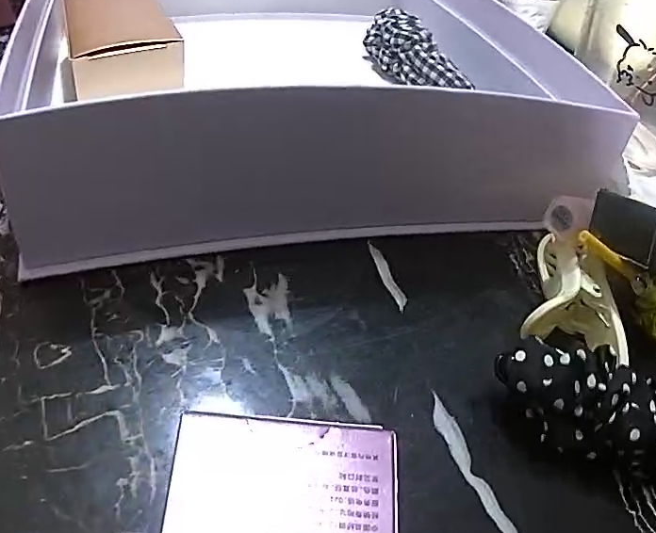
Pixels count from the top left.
Input: Can you estimate how far the checked cloth roll @ (413, 50) is from the black marble table @ (177, 347)?
Output: It's about 193 mm.
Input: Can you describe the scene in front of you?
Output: I see a large open box on a dark, marble-patterned surface, with a small carton and a bunched checked fabric item inside it. To the right are a claw-style hair clip, a polka-dot fabric item and a dark box. A smaller box with printed text lies near the bottom of my view.
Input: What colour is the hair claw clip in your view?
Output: Cream or pale yellow
Input: What's the depth to the small tan carton @ (125, 40)?
Output: 204 mm or so.
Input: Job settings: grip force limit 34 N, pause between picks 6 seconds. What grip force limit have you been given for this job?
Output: 34 N
Input: Say the depth of the point at (500, 281).
Output: That's 198 mm.
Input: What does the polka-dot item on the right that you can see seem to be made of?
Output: Fabric
